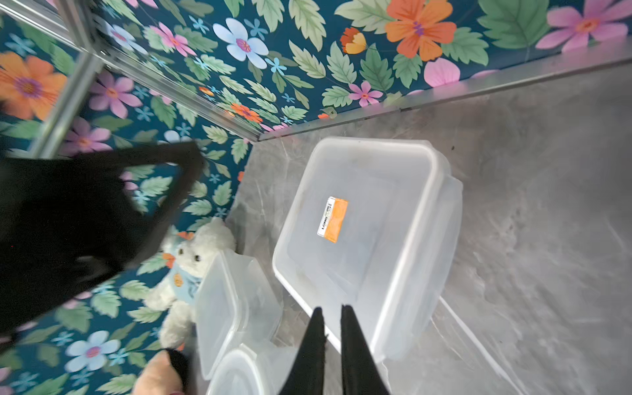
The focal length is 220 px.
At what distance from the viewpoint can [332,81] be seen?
368 millimetres

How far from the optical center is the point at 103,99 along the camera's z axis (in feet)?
1.696

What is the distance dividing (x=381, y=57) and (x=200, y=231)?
499mm

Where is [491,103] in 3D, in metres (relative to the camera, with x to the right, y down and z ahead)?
(0.172, -0.086, 0.229)

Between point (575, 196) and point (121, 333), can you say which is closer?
point (575, 196)

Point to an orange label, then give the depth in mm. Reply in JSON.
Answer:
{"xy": [333, 219], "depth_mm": 228}

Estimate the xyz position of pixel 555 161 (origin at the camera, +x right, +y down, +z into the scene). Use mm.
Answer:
(188, -23, 181)

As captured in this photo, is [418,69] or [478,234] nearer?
[478,234]

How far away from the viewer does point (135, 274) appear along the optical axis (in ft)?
1.893

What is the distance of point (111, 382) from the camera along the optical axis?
22.52 inches

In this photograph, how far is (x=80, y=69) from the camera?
1.545ft

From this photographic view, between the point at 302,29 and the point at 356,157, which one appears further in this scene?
the point at 302,29

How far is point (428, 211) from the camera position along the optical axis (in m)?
0.163

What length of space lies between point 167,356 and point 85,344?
0.209 metres

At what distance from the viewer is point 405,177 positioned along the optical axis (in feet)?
0.600

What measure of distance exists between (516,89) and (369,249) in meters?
0.207

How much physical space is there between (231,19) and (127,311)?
0.696 m

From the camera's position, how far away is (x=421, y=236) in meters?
0.162
